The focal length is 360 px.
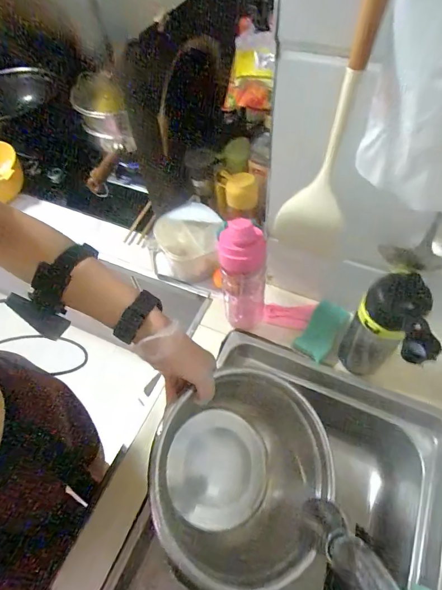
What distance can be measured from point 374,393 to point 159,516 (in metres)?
0.407

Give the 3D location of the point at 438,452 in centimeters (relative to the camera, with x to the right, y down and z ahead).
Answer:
(35.0, 25.2, 57.4)

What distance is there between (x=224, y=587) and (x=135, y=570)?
21.5cm

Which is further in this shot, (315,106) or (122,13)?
(122,13)

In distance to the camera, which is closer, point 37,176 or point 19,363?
point 19,363

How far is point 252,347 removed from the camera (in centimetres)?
69.0

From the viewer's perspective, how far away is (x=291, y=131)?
487 millimetres

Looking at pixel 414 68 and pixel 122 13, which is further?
pixel 122 13

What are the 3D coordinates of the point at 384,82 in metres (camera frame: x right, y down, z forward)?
(0.159, -0.206, 0.347)

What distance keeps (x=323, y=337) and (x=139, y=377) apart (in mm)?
616

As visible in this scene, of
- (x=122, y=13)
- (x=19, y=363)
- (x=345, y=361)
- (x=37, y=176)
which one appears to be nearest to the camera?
(x=19, y=363)

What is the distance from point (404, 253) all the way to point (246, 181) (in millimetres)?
325

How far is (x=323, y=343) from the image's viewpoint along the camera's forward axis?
656 millimetres

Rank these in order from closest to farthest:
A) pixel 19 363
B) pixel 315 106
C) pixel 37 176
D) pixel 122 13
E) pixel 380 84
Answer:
pixel 380 84 < pixel 315 106 < pixel 19 363 < pixel 122 13 < pixel 37 176

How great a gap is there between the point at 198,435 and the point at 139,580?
22.1 cm

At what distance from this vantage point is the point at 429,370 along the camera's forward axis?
2.093 ft

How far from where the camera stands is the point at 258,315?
69.0 centimetres

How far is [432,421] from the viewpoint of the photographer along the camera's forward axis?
1.935ft

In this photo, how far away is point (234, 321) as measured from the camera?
71.0 centimetres

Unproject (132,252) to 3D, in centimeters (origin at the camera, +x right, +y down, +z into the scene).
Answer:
(-21.0, -10.0, 84.6)

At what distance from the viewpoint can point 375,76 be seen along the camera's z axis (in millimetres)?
353

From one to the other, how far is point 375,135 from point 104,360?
36.98 inches

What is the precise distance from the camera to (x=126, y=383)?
3.461 ft
